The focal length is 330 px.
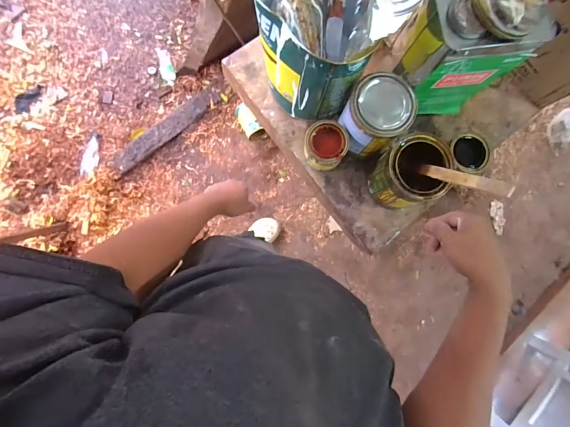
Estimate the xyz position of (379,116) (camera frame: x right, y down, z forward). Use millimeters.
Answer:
(149, -151, 488)

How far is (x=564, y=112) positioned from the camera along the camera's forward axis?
4.176ft

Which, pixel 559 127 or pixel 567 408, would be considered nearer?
pixel 567 408

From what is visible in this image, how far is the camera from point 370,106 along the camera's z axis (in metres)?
0.490

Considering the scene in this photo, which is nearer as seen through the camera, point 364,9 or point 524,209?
point 364,9

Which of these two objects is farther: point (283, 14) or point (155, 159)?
point (155, 159)

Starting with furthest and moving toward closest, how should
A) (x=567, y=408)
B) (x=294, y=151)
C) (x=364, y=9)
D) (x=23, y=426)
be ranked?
1. (x=567, y=408)
2. (x=294, y=151)
3. (x=364, y=9)
4. (x=23, y=426)

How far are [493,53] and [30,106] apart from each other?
169.3 centimetres

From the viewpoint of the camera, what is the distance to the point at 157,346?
18.4 cm

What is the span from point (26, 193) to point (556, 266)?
7.492 ft

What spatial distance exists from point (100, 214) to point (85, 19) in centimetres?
87.0

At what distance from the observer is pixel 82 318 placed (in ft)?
0.737

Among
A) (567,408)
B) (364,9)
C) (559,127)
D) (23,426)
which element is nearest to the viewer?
(23,426)

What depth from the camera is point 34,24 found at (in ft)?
4.681

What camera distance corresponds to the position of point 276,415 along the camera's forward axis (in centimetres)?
17.7

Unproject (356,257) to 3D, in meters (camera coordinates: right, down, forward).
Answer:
(0.302, 0.178, 1.331)

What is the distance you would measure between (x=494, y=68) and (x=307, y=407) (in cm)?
49.9

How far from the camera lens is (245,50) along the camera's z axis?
0.612 metres

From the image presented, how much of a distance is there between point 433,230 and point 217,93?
1.135 m

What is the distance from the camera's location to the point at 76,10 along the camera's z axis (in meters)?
1.445

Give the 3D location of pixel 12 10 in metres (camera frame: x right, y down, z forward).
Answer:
(-1.123, -0.848, 1.422)

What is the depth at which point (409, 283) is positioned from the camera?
133.9cm

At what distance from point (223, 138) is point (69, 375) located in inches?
49.66
